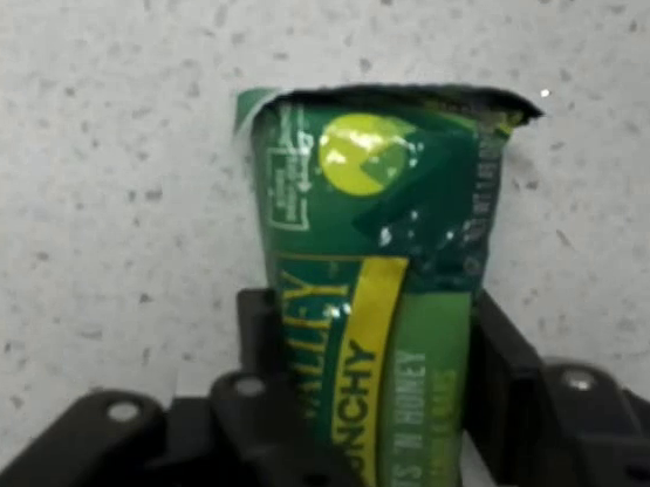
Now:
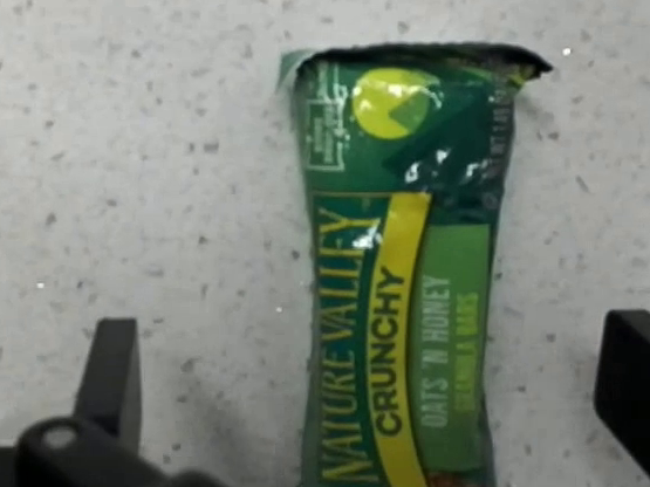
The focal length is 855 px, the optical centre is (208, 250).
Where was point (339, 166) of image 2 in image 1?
[303, 225]
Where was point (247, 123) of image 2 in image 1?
[194, 169]
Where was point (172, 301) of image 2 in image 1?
[111, 366]
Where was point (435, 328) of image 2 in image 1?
[408, 409]
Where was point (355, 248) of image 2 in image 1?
[320, 319]
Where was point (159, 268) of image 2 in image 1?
[97, 329]
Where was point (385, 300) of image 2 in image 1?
[354, 378]
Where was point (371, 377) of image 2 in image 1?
hidden
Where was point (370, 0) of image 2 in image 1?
[329, 35]
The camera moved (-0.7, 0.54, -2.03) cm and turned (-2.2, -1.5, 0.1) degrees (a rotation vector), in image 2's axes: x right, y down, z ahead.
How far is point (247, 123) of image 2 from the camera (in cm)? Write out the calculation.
Same point in image 1: (194, 169)
Lens distortion: small
Corrected for the turn = (194, 169) rotated by (2.2, 1.5, -0.1) degrees = (216, 136)
Disparity in x = 216 - 247 = -31 px
Pixels from centre = 216 - 208 = 8 px
Depth = (focal length × move right - pixels from centre × move ahead) / disparity = (855 × (-0.7) - 8 × (-2.03)) / (-31) = (-598.5 - (-16.24)) / (-31) = -582.26 / (-31) = 18.8 cm
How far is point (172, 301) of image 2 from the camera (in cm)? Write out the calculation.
Same point in image 1: (111, 366)
Lens distortion: small
Corrected for the turn = (111, 366) rotated by (2.2, 1.5, -0.1) degrees = (134, 333)
Disparity in x = 134 - 172 = -38 px
Pixels from centre = 134 - 208 = -74 px
Depth = (focal length × move right - pixels from centre × move ahead) / disparity = (855 × (-0.7) - (-74) × (-2.03)) / (-38) = (-598.5 - 150.22) / (-38) = -748.72 / (-38) = 19.7 cm
